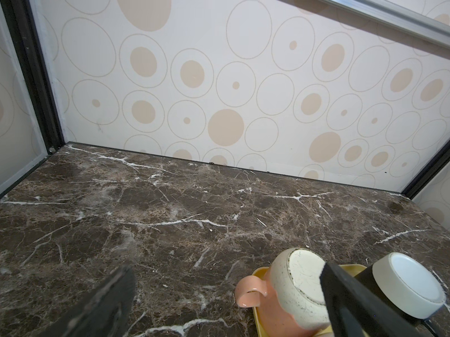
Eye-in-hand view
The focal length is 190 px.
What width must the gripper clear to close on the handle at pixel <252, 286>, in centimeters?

Roughly 4.3 centimeters.

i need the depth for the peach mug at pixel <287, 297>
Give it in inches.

Roughly 8.5 inches.

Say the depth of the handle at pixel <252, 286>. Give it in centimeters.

Roughly 24.3 centimeters.

